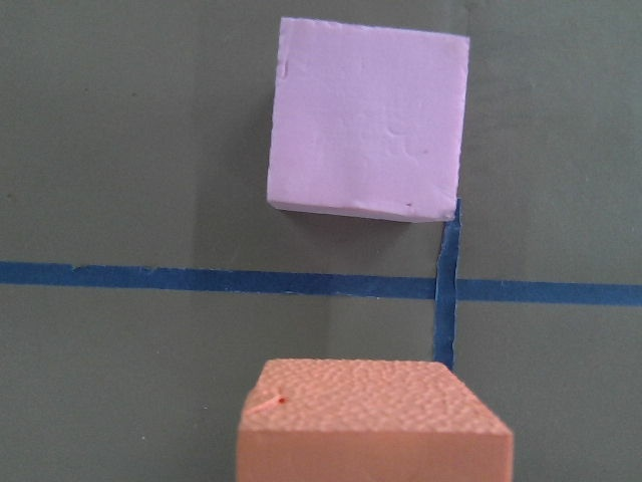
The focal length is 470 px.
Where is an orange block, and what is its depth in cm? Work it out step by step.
Pixel: (376, 425)
Endpoints: (241, 420), (500, 420)
Apparent span = 500 - 241 = 259 px
Physical span ≈ 4.9 cm
Depth = focal length × physical span / apparent span = 470 × 4.9 / 259 = 8.9 cm
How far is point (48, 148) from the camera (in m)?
0.196
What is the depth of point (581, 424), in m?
0.213
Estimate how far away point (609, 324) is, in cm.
21.3
